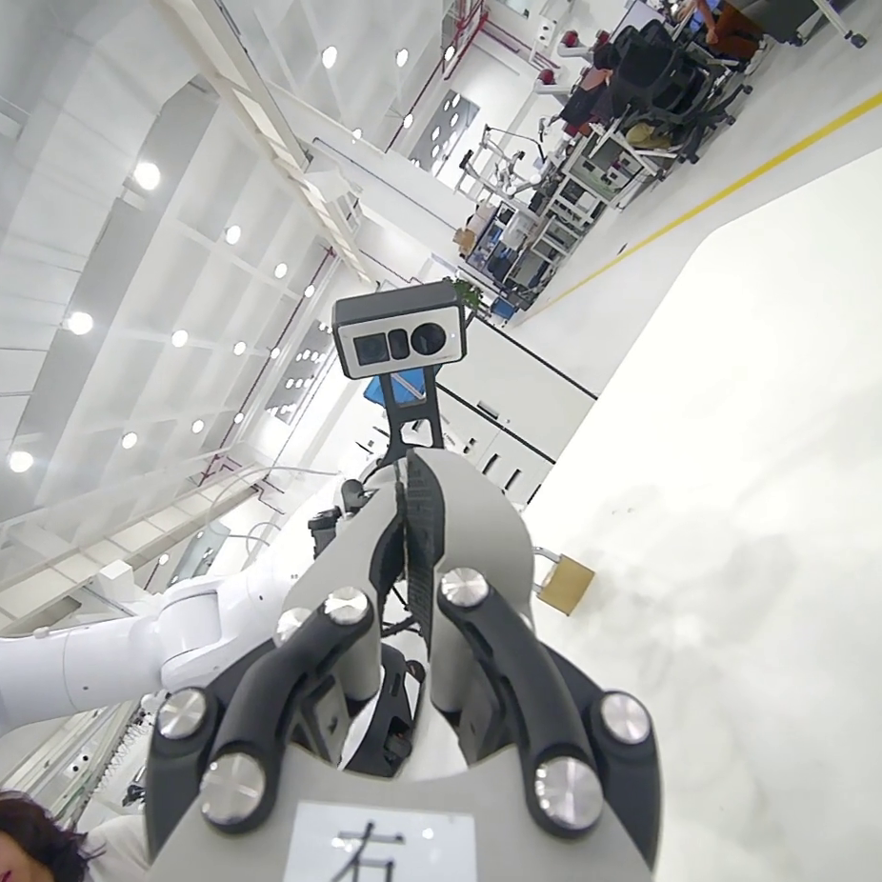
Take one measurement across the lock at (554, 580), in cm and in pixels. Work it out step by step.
Physical size ≈ 4.2 cm
Opposite edges: (543, 601), (566, 558)
Apparent size = √((566 − 543)² + (601 − 558)²) = 49 px
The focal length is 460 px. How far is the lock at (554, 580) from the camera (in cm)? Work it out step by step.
Depth = focal length × physical size ÷ apparent size = 460 × 4.2 ÷ 49 = 39.4 cm
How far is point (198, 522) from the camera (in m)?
6.225
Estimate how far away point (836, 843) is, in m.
0.138
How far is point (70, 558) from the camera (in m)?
4.920
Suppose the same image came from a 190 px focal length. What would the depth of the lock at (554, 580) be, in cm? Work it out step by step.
Depth = focal length × physical size ÷ apparent size = 190 × 4.2 ÷ 49 = 16.3 cm
